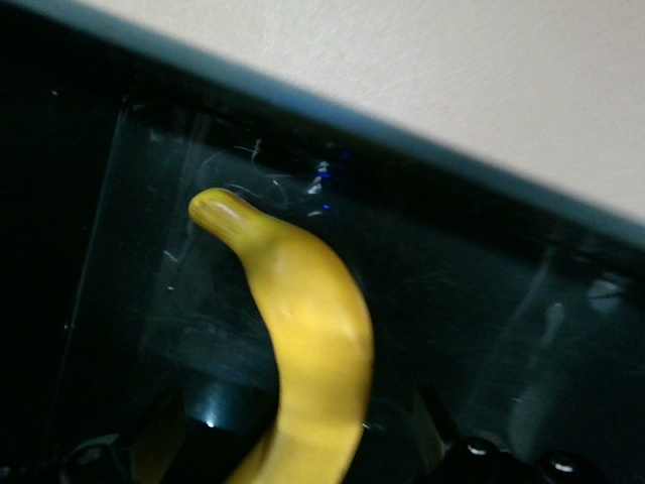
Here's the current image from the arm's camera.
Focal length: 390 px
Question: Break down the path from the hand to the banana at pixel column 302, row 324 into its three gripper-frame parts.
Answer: 0.3 cm to the right, 3.8 cm up and 2.7 cm back.

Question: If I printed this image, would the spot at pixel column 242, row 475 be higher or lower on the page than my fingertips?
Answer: Lower.

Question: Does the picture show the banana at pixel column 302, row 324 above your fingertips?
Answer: Yes.

